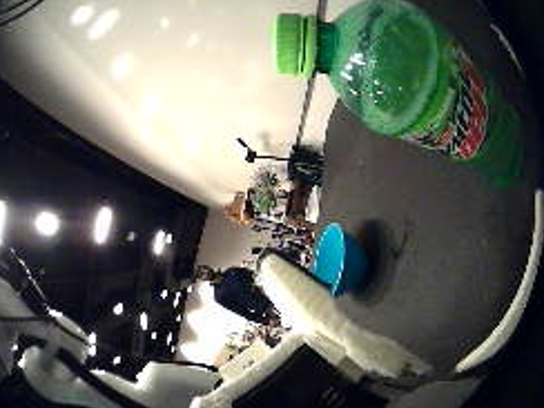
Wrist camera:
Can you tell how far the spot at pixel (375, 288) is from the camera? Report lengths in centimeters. 27.9
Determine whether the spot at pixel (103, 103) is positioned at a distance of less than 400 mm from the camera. No
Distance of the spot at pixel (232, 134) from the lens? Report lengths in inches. 48.7
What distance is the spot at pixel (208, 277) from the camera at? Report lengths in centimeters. 173.8
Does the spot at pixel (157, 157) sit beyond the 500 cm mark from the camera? No
